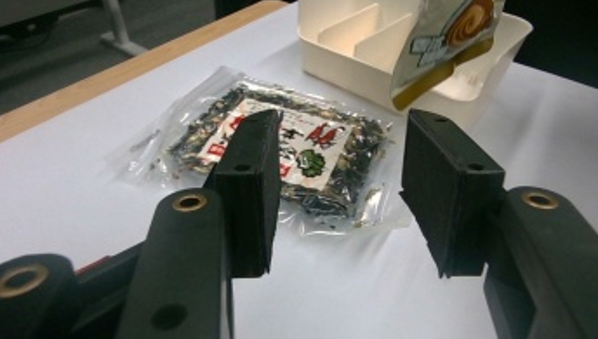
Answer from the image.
does the camera sit more than 5 cm from the spot at pixel (421,132)
yes
Check whether the spot at pixel (195,199) lies at a greater depth than the spot at pixel (325,14).
no
Based on this photo, what's the distance between the spot at pixel (285,204) and the spot at pixel (325,14) (cm)? Just the number.
27.4
distance from the spot at pixel (195,199) to the spot at pixel (232,181) (cm)? Just the number.
0.8
Depth-wise, which is further back, the spot at pixel (232,181) or the spot at pixel (312,223)?
spot at pixel (312,223)
how far away is the spot at pixel (400,240) from the camera in this shot
Measure in cm. Just the number.
29.9
Depth estimate for the spot at pixel (285,204), please. Measure in cm. Just the number.
30.3
